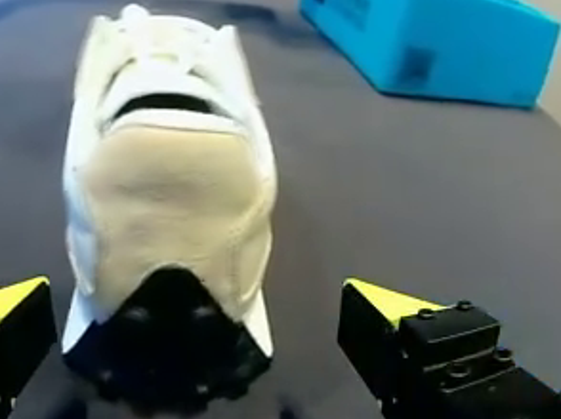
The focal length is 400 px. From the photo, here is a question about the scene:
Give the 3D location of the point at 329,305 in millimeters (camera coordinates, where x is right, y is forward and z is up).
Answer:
(28, 215, -53)

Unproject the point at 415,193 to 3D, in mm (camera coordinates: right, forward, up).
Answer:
(107, 308, 10)

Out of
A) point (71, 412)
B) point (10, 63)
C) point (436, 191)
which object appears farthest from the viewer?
point (10, 63)

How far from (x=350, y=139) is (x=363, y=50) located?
0.185 metres

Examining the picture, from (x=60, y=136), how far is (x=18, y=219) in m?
0.097

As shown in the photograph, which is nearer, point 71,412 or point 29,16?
point 71,412

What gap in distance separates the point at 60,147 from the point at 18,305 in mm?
216

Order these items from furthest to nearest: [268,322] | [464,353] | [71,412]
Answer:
[268,322] > [71,412] > [464,353]

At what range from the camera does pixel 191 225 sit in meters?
0.111

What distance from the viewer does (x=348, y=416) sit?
16.8 cm

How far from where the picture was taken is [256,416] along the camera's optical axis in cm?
16.2

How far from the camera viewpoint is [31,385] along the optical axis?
0.465 ft

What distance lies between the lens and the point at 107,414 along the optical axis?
0.476 feet

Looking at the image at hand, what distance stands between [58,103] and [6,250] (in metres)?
0.178

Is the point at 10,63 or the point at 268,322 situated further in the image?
the point at 10,63

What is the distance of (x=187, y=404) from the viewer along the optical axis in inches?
6.25

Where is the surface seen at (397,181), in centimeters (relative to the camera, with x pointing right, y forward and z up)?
(9.5, 31.5, 2.0)

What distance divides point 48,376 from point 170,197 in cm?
11.6

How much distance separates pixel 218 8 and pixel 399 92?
367mm

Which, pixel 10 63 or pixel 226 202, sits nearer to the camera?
pixel 226 202

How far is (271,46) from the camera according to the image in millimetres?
503

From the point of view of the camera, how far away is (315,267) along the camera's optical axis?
0.768 ft

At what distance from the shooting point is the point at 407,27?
0.393 m
